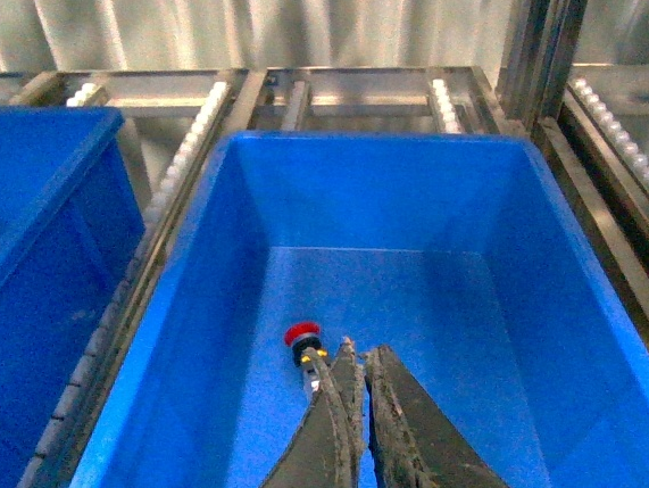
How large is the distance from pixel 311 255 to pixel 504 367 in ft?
0.914

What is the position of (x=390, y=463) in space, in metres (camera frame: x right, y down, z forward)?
(0.012, 0.039, 0.079)

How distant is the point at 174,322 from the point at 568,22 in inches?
33.62

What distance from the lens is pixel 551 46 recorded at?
32.49 inches

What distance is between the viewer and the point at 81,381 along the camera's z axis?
46.7 cm

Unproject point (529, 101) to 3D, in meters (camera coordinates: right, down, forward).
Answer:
(0.395, -0.274, 0.872)

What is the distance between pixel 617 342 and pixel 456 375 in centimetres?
18.6

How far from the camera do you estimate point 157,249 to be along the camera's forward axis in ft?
1.995

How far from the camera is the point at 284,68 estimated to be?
3.209ft

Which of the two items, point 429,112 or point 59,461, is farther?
point 429,112

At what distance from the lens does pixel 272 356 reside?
1.606 ft

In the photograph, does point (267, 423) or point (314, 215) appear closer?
point (267, 423)

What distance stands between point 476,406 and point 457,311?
0.417 ft

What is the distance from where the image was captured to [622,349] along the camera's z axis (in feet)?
0.980

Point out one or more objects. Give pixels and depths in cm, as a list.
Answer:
- box (180, 354): 34.7 cm
- red button (305, 339): 47.6 cm

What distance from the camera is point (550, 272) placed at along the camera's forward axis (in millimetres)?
417

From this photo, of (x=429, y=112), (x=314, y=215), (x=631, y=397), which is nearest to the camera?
(x=631, y=397)

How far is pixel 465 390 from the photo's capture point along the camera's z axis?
1.475ft
